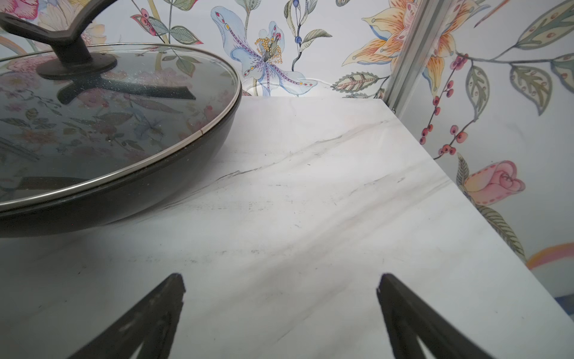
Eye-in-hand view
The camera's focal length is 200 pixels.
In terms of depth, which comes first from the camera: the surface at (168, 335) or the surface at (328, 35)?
The surface at (168, 335)
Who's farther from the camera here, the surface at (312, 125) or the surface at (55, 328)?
The surface at (312, 125)
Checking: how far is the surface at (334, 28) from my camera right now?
Approx. 39.1 cm
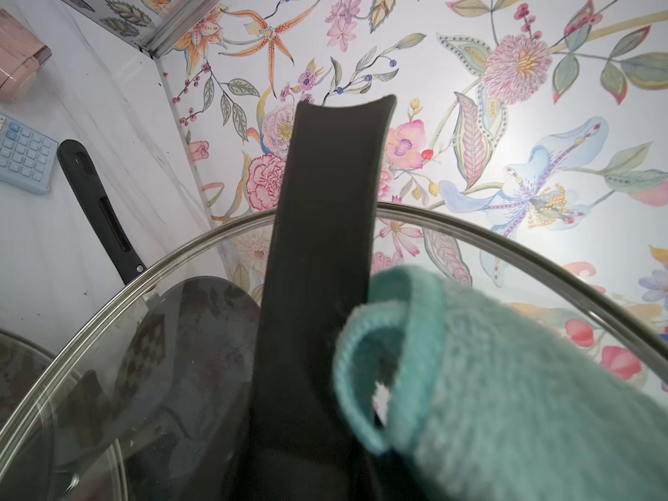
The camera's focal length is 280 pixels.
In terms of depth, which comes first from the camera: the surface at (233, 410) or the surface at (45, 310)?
The surface at (233, 410)
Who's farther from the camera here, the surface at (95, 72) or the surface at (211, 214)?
The surface at (211, 214)
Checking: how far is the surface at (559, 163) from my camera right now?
Approx. 48.1 cm
